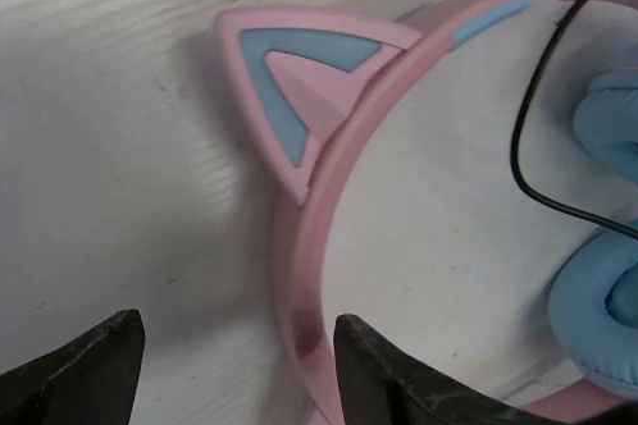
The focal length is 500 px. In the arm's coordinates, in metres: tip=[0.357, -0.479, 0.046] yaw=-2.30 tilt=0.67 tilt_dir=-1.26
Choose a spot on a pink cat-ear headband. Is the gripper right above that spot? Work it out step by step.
Pink cat-ear headband: at (319, 74)
Going straight down, the gripper lands at: (215, 300)
Error right in the image ~ 0.018 m
Error up in the image ~ 0.068 m
Image right, in the arm's axes = (cos(yaw), sin(yaw)) = (cos(-2.30), sin(-2.30)) = (-0.666, -0.746)
Image up, in the arm's axes = (-sin(yaw), cos(yaw)) = (0.746, -0.666)
Move = error right * image right + error up * image up = 0.018 * (-0.666, -0.746) + 0.068 * (0.746, -0.666) = (0.039, -0.059) m
New position = tip + move = (0.357, -0.479) + (0.039, -0.059) = (0.396, -0.538) m
Length of the move = sqrt(0.039**2 + (-0.059)**2) = 0.071 m
Lined up (within 0.02 m)? 0.071 >= 0.02, so no
